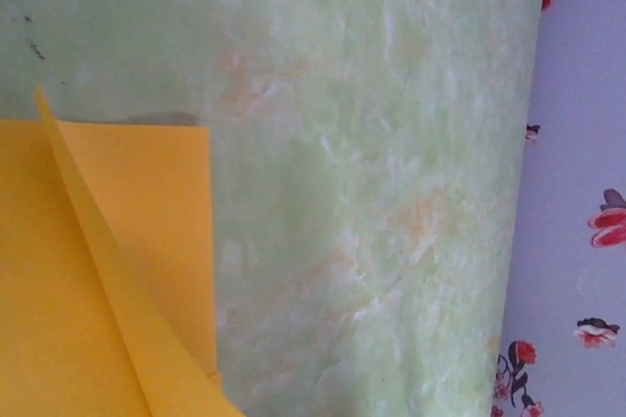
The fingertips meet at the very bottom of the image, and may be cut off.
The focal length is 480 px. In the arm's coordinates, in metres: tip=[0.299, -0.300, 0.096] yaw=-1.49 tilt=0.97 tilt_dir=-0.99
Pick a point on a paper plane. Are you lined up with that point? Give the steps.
Paper plane: pixel (24, 303)
Spot straight below the gripper: (52, 344)
Gap right in the image ≈ -0.008 m
Gap up in the image ≈ 0.014 m
Image right, in the arm's axes = (cos(yaw), sin(yaw)) = (cos(-1.49), sin(-1.49)) = (0.081, -0.997)
Image up, in the arm's axes = (-sin(yaw), cos(yaw)) = (0.997, 0.081)
Move = gap right · image right + gap up · image up = -0.008 · (0.081, -0.997) + 0.014 · (0.997, 0.081) = (0.013, 0.009) m
Target = tip + move = (0.299, -0.300) + (0.013, 0.009) = (0.312, -0.291) m
Distance to move = √(0.013² + 0.009²) = 0.016 m
Lined up (within 0.02 m)? 0.016 < 0.02, so yes
